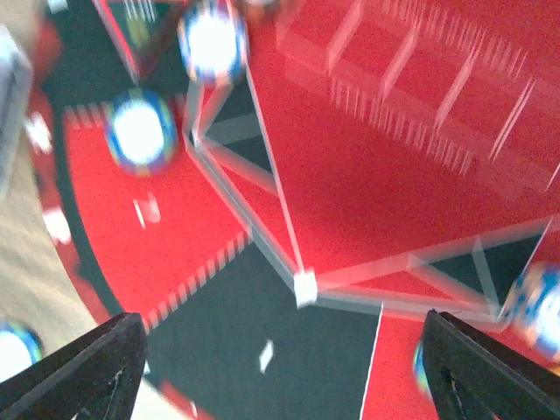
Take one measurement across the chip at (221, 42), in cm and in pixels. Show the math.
True size ~ 4.0 cm
Endpoints: (179, 42), (248, 42)
Size in pixels = 248 - 179 = 69 px
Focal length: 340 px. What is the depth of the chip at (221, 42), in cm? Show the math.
Depth = focal length * true size / size in pixels = 340 * 4.0 / 69 = 19.7 cm
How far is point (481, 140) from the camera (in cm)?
19.6
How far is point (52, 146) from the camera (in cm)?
20.7
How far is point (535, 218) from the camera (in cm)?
19.2
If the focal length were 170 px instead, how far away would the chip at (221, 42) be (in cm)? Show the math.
Depth = focal length * true size / size in pixels = 170 * 4.0 / 69 = 9.9 cm
